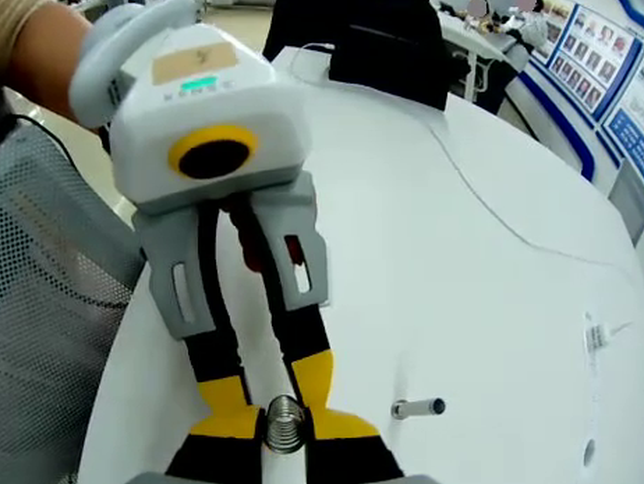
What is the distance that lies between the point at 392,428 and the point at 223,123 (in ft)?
0.757

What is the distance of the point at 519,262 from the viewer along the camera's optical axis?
32.3 centimetres

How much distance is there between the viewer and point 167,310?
0.374ft

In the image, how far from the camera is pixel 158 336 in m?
0.196

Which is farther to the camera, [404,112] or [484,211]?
[404,112]

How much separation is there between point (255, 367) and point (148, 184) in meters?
0.161

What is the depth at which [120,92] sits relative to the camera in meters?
0.072

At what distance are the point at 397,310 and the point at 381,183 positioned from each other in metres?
0.152

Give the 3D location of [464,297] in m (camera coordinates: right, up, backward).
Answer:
(0.148, -0.053, -0.275)

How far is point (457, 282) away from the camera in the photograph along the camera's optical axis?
283mm

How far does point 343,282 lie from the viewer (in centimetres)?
25.5

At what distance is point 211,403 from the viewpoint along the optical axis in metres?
0.113

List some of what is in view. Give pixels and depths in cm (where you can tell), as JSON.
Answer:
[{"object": "mesh chair", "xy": [3, 345]}, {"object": "spring", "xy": [280, 424], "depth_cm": 9.7}]

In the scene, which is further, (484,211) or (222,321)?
(484,211)

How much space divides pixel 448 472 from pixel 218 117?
0.940 ft

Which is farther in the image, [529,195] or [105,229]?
[529,195]

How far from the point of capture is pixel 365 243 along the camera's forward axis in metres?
0.283

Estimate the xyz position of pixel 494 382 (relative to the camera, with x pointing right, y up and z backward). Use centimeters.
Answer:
(17.5, -13.1, -23.0)
